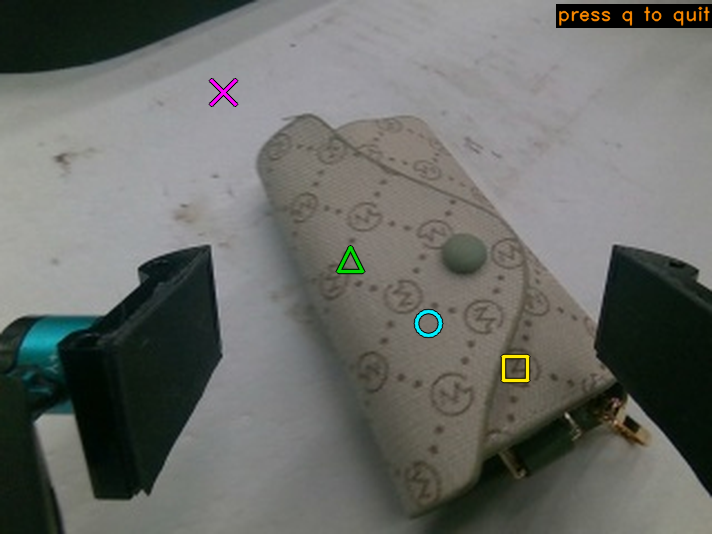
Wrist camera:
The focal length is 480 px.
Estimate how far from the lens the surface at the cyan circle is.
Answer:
10.6 cm
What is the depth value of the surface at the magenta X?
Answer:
19.3 cm
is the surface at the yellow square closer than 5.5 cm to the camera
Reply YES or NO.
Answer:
NO
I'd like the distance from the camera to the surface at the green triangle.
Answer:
11.8 cm
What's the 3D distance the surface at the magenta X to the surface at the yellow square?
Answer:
15.5 cm
